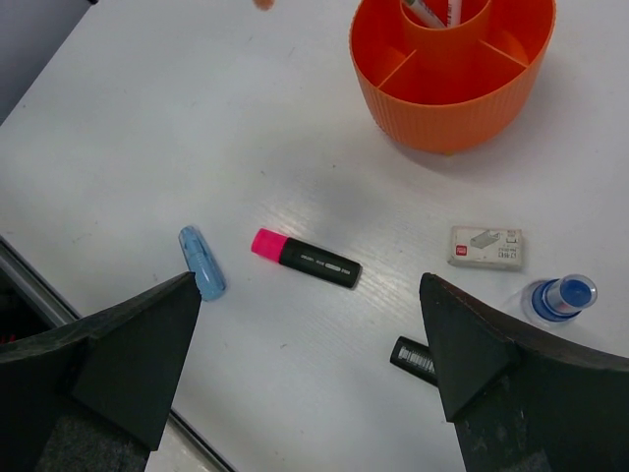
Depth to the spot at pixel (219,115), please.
44.6 centimetres
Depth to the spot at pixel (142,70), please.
50.5 centimetres
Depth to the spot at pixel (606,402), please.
5.1 centimetres
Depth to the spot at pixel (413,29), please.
26.8 centimetres
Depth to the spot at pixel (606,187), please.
31.0 centimetres
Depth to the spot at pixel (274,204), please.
39.2 centimetres
